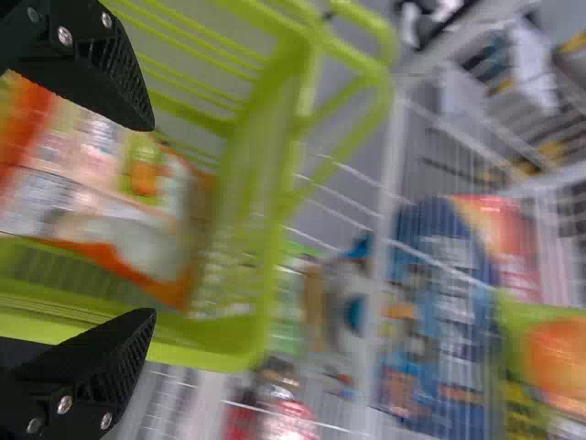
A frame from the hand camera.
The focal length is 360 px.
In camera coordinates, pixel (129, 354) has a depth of 12.2 cm.
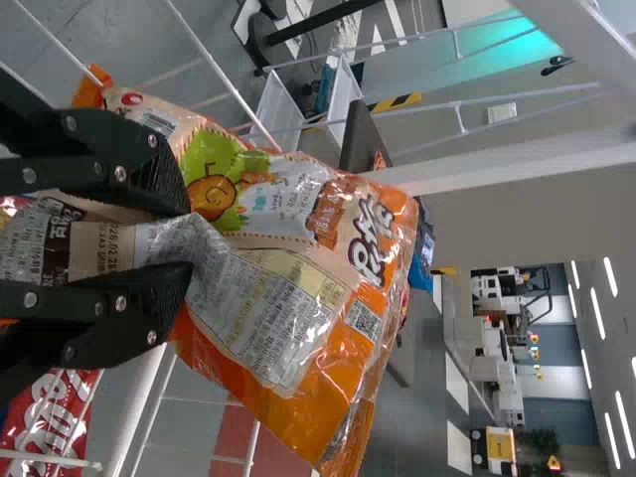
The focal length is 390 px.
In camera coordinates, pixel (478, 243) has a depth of 197.9 cm.
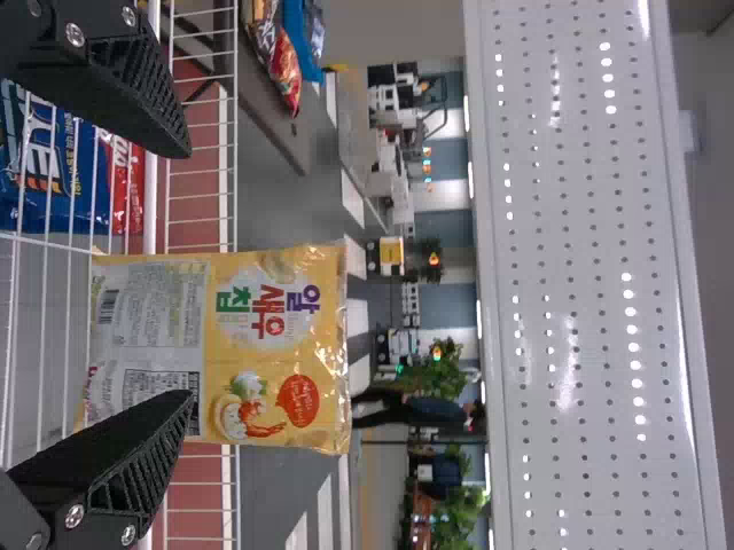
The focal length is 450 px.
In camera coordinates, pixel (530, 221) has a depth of 42.3 cm.
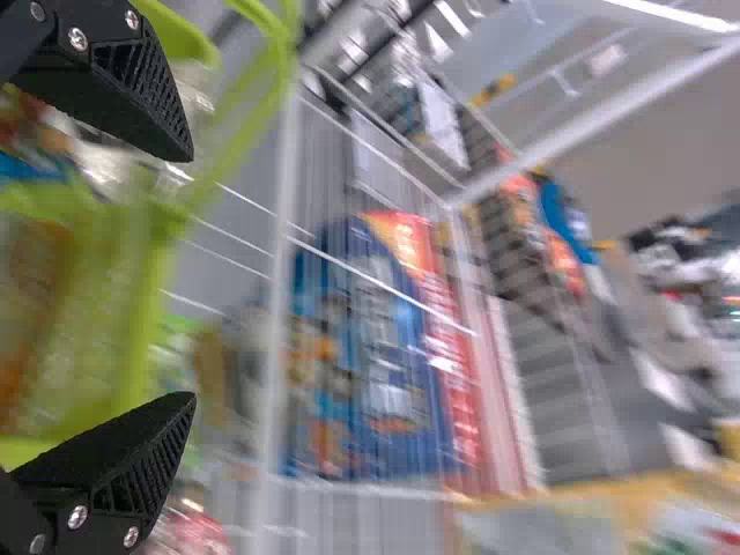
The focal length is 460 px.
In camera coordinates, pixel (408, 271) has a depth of 46.5 cm.
